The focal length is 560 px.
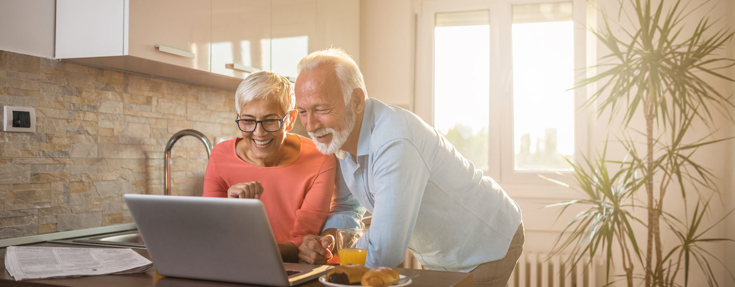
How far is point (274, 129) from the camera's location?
5.27ft

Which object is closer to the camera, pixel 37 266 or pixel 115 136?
pixel 37 266

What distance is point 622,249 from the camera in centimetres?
281

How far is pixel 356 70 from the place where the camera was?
4.86 feet

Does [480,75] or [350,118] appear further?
[480,75]

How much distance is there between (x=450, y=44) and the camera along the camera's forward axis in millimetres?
3707

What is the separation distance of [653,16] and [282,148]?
2.43 meters

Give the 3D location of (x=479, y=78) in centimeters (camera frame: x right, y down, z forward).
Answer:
(72, -42, 363)

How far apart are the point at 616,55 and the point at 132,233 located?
7.82ft

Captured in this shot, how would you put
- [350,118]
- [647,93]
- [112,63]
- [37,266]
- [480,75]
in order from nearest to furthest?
[37,266] → [350,118] → [112,63] → [647,93] → [480,75]

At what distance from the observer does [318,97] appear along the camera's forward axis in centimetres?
140

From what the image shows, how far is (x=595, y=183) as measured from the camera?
9.51 ft

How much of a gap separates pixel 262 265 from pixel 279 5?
1.84 m

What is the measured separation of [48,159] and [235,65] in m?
0.74

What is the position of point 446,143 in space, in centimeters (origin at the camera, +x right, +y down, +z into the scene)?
(21, 0, 153)

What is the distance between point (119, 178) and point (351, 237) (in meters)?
1.30

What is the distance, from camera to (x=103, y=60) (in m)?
1.85

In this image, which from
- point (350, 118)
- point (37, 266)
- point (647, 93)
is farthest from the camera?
point (647, 93)

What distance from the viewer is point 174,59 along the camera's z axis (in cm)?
192

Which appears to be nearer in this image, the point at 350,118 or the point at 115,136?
the point at 350,118

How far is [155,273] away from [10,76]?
38.0 inches

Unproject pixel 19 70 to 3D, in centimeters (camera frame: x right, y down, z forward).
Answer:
(-107, -22, 172)

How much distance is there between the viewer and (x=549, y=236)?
3.33m
